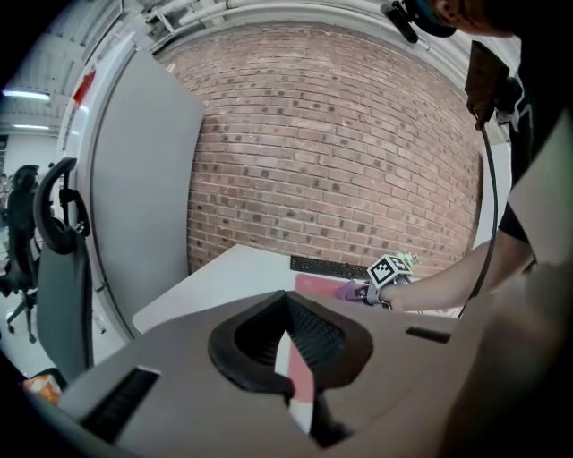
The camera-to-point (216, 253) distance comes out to 77.0 cm.
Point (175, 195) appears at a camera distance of 55.4 cm.
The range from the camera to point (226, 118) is 60.2 cm.
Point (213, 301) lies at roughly 31.6 cm from the camera.
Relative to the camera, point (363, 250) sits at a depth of 68.0 cm.
